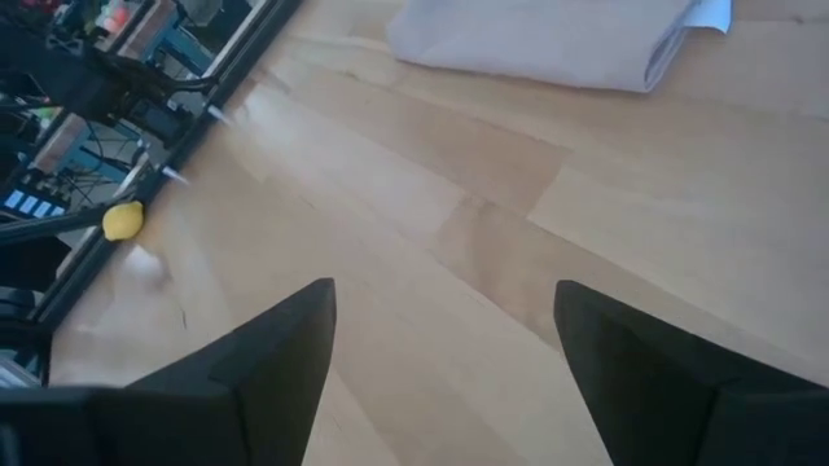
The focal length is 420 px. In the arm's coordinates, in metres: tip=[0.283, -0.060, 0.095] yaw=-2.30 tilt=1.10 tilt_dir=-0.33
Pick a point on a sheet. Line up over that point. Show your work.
Sheet: pixel (544, 33)
Spot straight below the gripper: (583, 389)
Offset right in the picture: about 0.029 m (as if seen from straight overhead; perspective puts the point's pixel left of the landing spot)
Offset up in the picture: about 0.219 m
Picture right, in the arm's axes = (cos(yaw), sin(yaw)) = (cos(-2.30), sin(-2.30)) = (-0.666, -0.746)
Picture up, in the arm's axes = (-sin(yaw), cos(yaw)) = (0.746, -0.666)
Move = offset right * picture right + offset up * picture up = 0.029 * (-0.666, -0.746) + 0.219 * (0.746, -0.666) = (0.144, -0.167) m
New position = tip + move = (0.283, -0.060) + (0.144, -0.167) = (0.427, -0.227) m
Length of the move = sqrt(0.144^2 + (-0.167)^2) = 0.221 m
Lined up already (within 0.02 m)? 0.221 >= 0.02, so no
